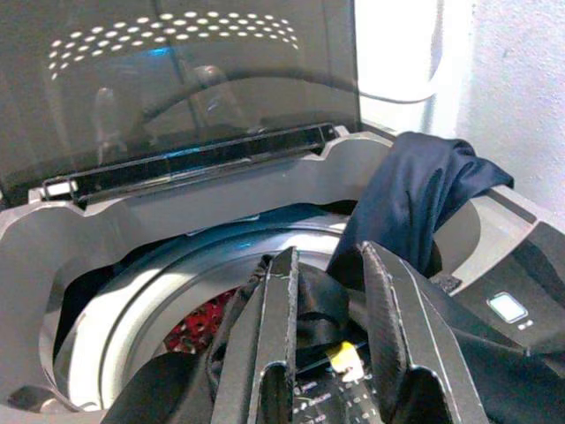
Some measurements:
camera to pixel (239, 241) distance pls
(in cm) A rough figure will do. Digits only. 52
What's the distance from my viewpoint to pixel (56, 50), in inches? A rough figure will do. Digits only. 14
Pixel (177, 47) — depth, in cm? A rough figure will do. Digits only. 40
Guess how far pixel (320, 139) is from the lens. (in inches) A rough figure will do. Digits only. 19
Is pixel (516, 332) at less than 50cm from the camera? yes
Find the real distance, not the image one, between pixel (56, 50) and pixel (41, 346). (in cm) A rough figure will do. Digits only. 28
